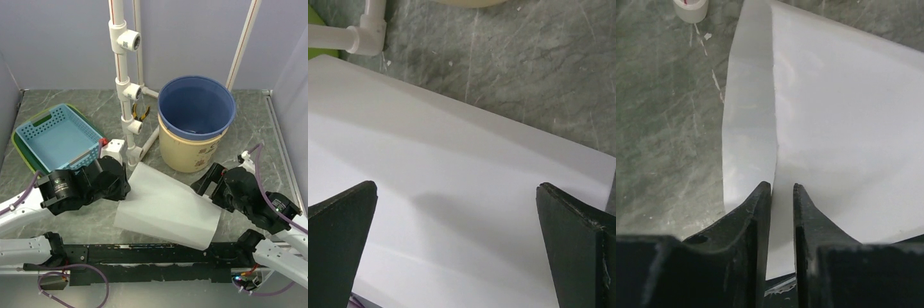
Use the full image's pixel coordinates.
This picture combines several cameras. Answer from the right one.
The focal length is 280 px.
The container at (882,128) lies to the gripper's right.
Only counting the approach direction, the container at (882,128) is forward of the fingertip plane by 4.4cm.
